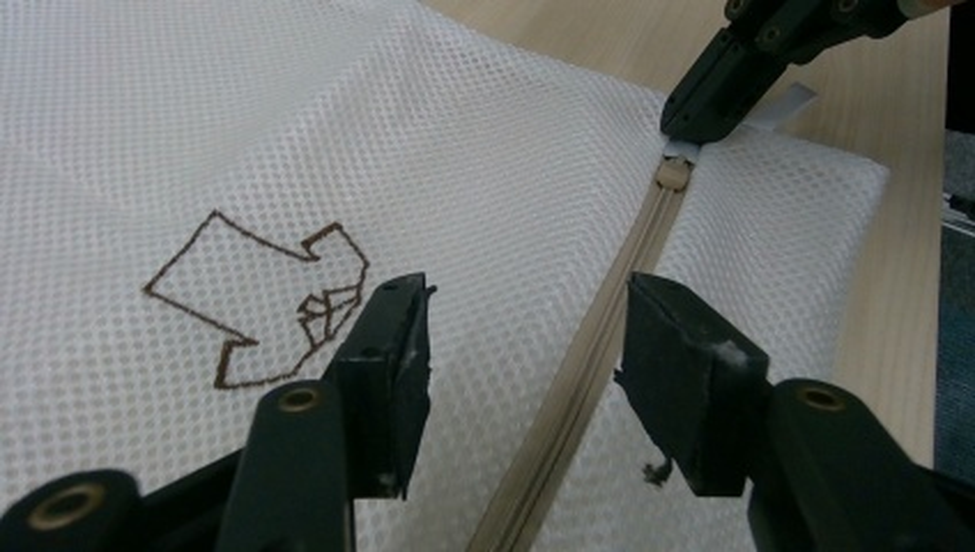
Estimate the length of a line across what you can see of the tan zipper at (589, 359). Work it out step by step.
Physical span ~ 1.4 cm
Edges: (568, 349), (610, 370)
Span in the image = sqrt((610 - 568)**2 + (370 - 349)**2) = 47 px
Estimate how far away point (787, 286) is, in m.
0.170
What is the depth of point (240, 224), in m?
0.171
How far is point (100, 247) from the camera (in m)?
0.162
